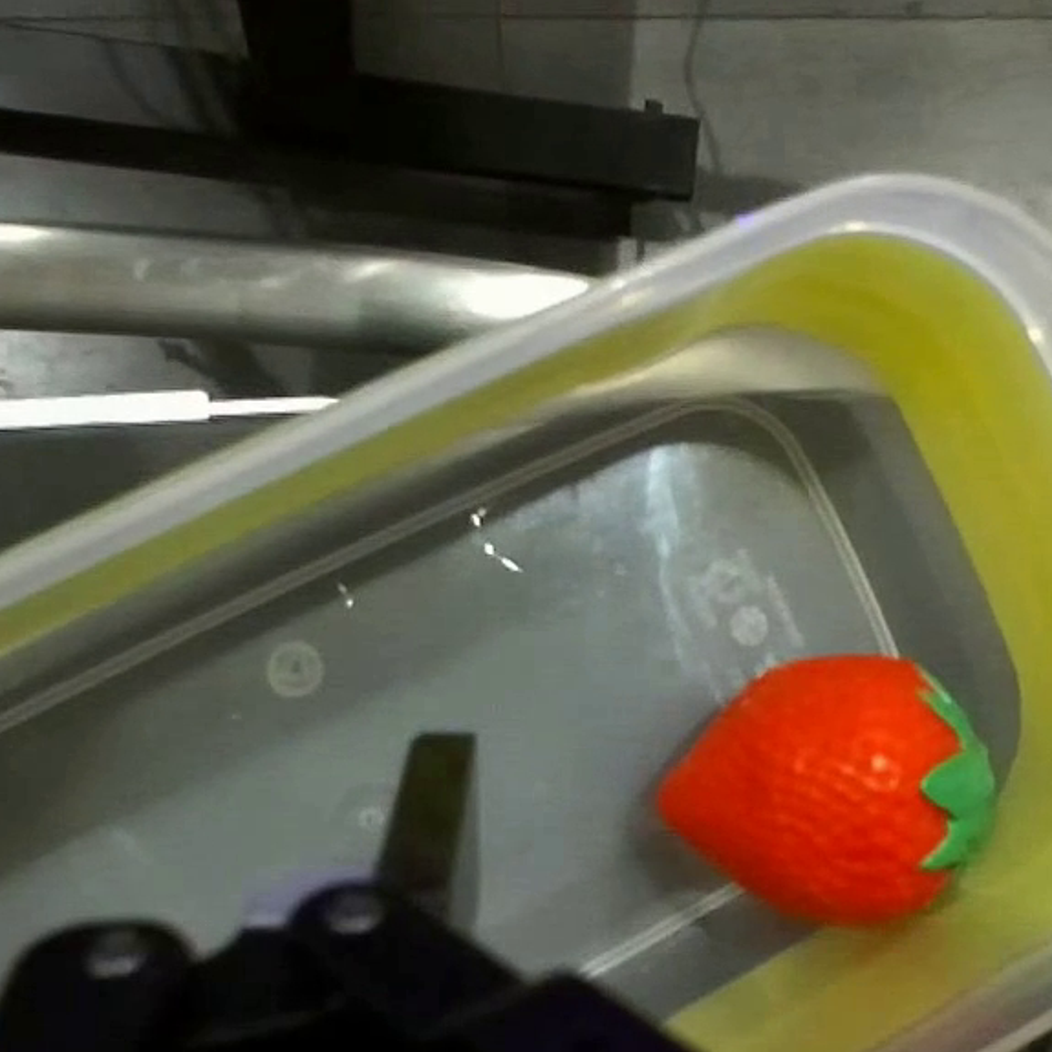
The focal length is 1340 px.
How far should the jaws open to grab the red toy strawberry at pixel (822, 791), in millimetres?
42

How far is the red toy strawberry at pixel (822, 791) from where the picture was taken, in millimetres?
197

